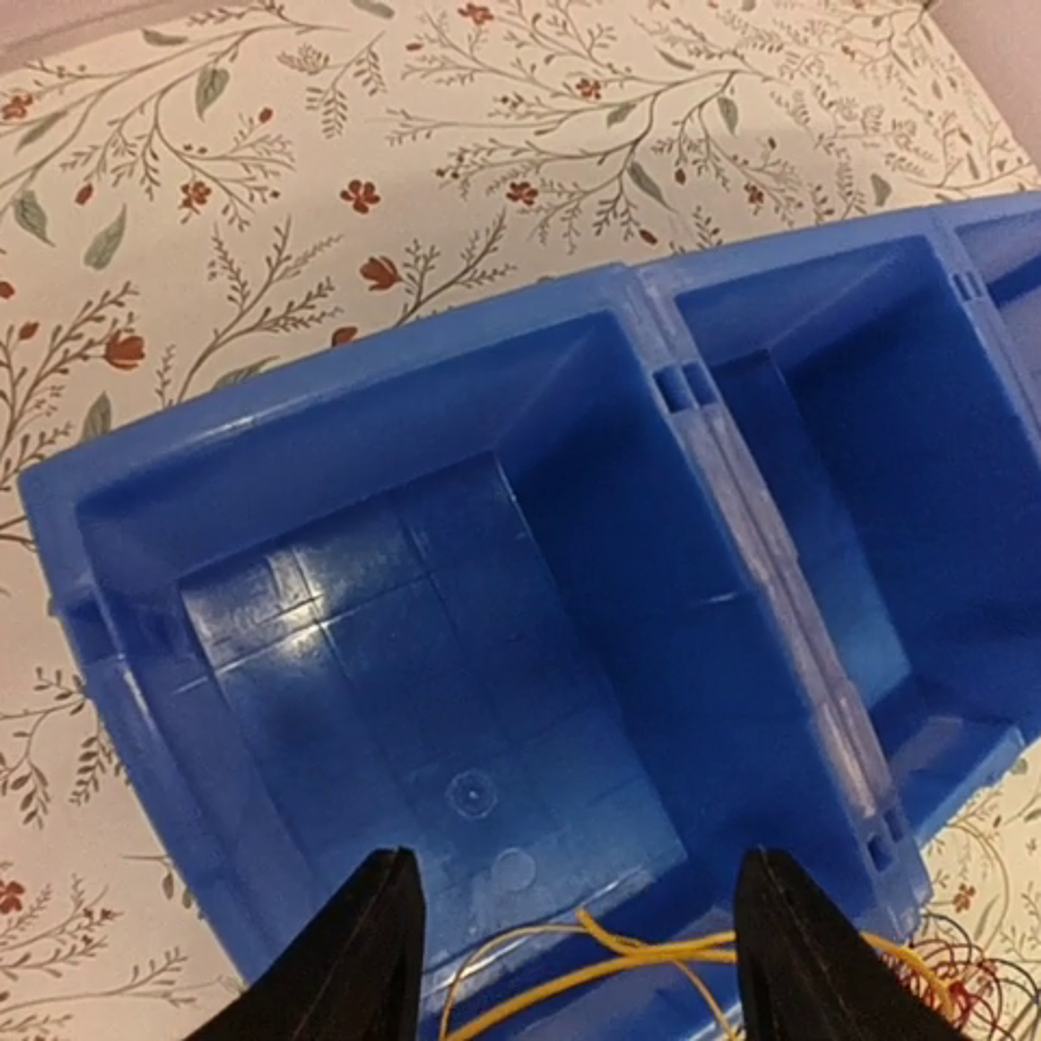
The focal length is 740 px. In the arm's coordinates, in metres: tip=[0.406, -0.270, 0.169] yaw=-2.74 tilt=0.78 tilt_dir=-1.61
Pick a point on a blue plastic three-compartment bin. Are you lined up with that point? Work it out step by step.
Blue plastic three-compartment bin: pixel (512, 586)
Where the gripper would land if lowered vertically: (395, 769)
Offset right in the image ≈ 0.041 m
Offset up in the image ≈ 0.066 m
Image right, in the arm's axes = (cos(yaw), sin(yaw)) = (cos(-2.74), sin(-2.74)) = (-0.920, -0.391)
Image up, in the arm's axes = (-sin(yaw), cos(yaw)) = (0.391, -0.920)
Move = offset right × image right + offset up × image up = 0.041 × (-0.920, -0.391) + 0.066 × (0.391, -0.920) = (-0.012, -0.077) m
Target = tip + move = (0.406, -0.270) + (-0.012, -0.077) = (0.394, -0.347) m
Distance to move = √((-0.012)² + (-0.077)²) = 0.078 m
Lined up (within 0.02 m)? 0.078 ≥ 0.02, so no
